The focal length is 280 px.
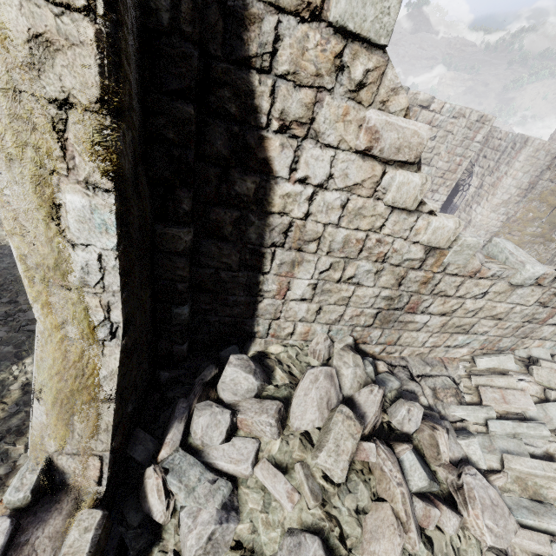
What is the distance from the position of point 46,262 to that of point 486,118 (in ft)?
49.3

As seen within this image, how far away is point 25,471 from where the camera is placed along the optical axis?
218 cm

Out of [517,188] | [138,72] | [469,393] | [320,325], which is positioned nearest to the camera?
[138,72]

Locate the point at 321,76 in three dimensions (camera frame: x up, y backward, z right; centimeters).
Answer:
(175, -243, 38)

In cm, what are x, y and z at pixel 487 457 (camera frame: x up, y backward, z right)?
(-258, -399, 301)

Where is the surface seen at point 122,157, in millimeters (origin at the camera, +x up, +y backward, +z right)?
(710, -1640, -920)

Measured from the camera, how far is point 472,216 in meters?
14.6

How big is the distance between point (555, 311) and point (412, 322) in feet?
8.72

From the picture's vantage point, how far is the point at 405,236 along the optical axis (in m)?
3.60

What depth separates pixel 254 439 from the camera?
298 centimetres

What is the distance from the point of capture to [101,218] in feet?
5.96

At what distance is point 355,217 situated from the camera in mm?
3328

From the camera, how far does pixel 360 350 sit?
5.00m

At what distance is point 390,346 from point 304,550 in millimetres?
3448

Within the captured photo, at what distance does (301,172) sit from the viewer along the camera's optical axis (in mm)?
2906

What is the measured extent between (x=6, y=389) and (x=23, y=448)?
123 cm

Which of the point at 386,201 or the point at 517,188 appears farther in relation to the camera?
the point at 517,188

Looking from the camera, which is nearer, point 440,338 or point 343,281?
point 343,281

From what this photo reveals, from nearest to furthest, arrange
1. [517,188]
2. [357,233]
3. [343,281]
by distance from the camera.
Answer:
[357,233] → [343,281] → [517,188]

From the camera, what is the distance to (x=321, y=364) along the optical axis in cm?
427

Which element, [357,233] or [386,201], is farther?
[357,233]

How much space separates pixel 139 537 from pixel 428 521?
288cm

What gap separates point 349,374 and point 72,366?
10.2 feet
